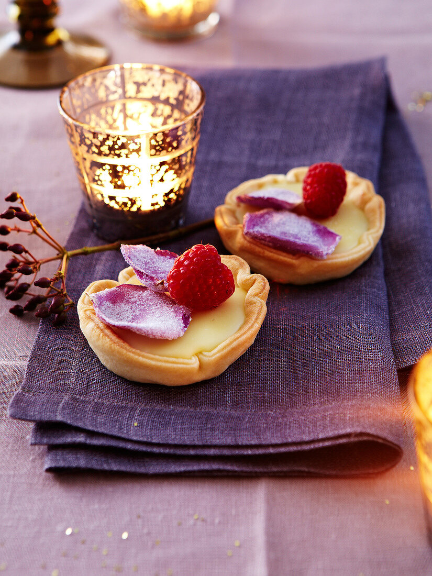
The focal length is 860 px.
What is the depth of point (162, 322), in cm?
28.4
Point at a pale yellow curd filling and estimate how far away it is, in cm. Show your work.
Position in the image: (335, 223)
Opposite edges: (239, 205), (367, 229)
Span in the image = √((367 - 239)² + (229 - 205)²) = 130 px
Real span ≈ 5.2 cm
Distance = focal length · real span / span in the image = 860 · 5.2 / 130 = 34.4 cm
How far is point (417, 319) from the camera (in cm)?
31.4
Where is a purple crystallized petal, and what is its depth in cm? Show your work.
Position in the image: (142, 311)
Opposite edges: (90, 298), (188, 323)
Span in the image = √((188 - 90)² + (323 - 298)²) = 101 px
Real span ≈ 3.4 cm
Distance = focal length · real span / span in the image = 860 · 3.4 / 101 = 29.0 cm
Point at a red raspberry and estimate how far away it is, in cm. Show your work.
Position in the image: (200, 278)
Opposite edges: (171, 268), (234, 289)
Span in the image = √((234 - 171)² + (289 - 268)²) = 66 px
Real span ≈ 2.2 cm
Distance = focal length · real span / span in the image = 860 · 2.2 / 66 = 28.7 cm
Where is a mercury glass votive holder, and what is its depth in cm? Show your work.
Position in the image: (133, 145)
Opposite edges: (131, 64), (136, 236)
Span in the image = √((136 - 131)² + (236 - 64)²) = 172 px
Real span ≈ 6.8 cm
Distance = focal length · real span / span in the image = 860 · 6.8 / 172 = 34.0 cm
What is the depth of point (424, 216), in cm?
35.8
